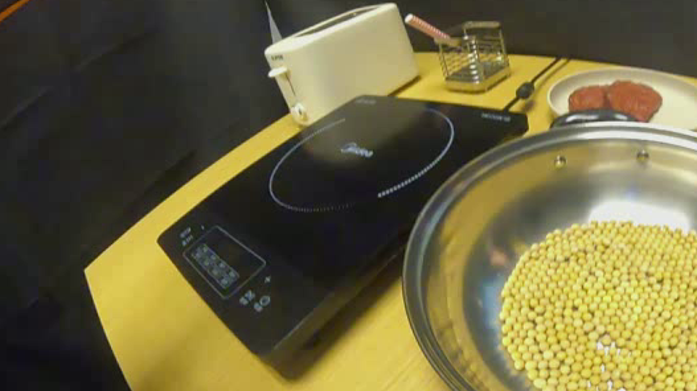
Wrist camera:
How far does the camera sit from the induction cooktop at (335,202)? I need it in inches. Answer: Approximately 14.7 in.
The point at (537,177) vs the point at (241,241), which is nearer the lens? Answer: The point at (537,177), I think.
What's the length of the vector from the point at (184,126) to the induction cooktop at (335,202)? I need it in inches. Answer: About 35.7 in, straight-line.
Tell me how far it is between the point at (537,177) and the point at (431,16). I need it in inches. Answer: Straight line: 23.6 in.
Report the point-to-point distance between the point at (660,105) and the point at (349,139). I need it in inches. Answer: roughly 15.0 in
Could you check which is nearer to the camera, the point at (431,16) or the point at (561,58)? Answer: The closer one is the point at (561,58).
